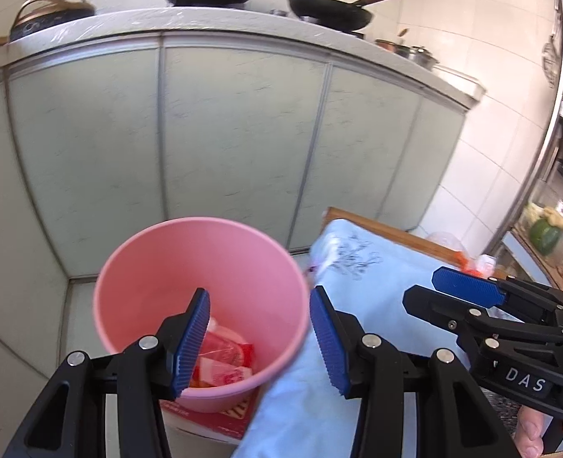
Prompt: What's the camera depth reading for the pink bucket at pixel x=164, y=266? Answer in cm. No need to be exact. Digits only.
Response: 33

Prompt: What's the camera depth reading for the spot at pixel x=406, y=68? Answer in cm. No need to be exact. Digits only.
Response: 60

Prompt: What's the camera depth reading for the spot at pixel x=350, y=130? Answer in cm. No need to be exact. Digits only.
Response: 70

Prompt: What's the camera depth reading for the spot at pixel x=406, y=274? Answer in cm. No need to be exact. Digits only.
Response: 33

